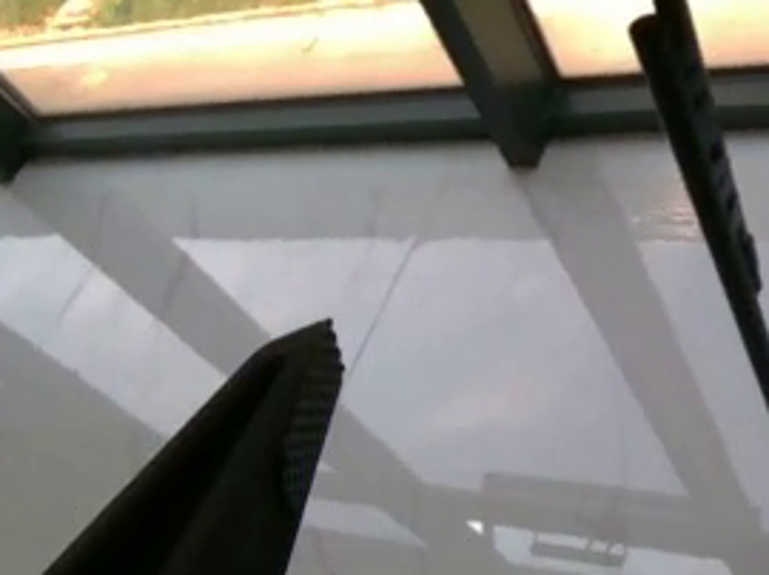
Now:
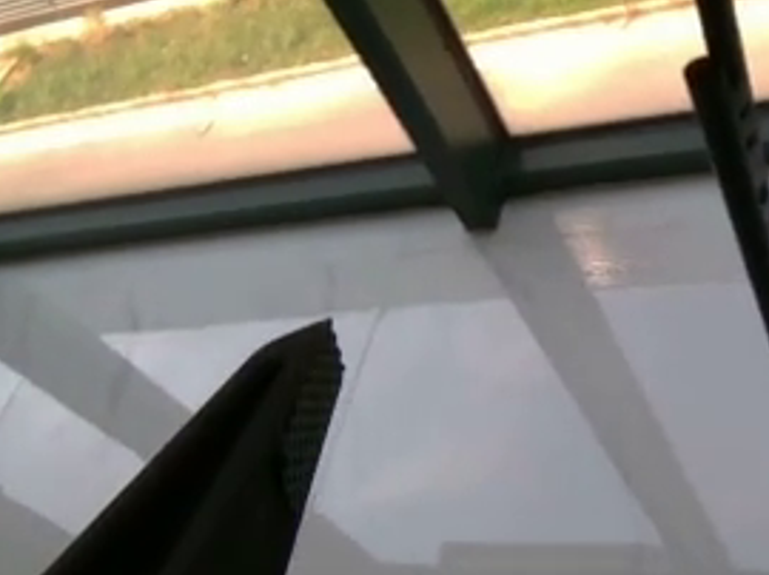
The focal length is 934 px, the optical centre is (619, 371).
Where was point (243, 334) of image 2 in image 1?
[289, 250]
